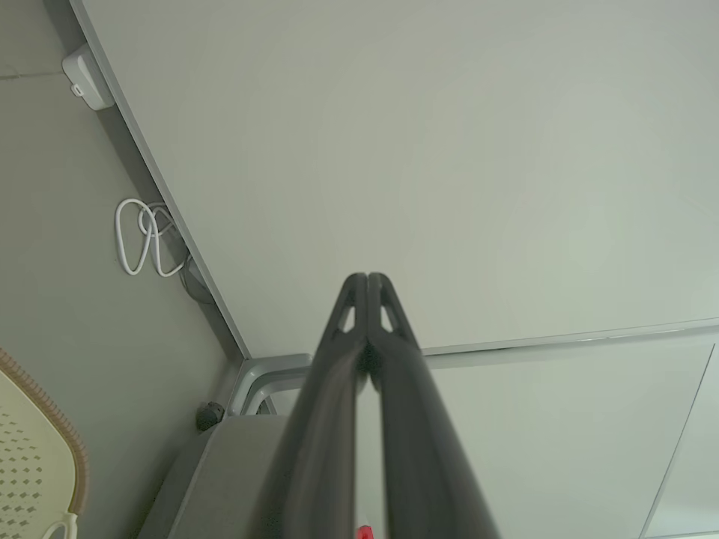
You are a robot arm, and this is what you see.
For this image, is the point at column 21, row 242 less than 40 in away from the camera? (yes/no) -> Yes
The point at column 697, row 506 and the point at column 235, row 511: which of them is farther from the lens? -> The point at column 697, row 506
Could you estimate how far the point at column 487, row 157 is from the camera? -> 25.5 in
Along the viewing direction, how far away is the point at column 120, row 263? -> 27.3 in
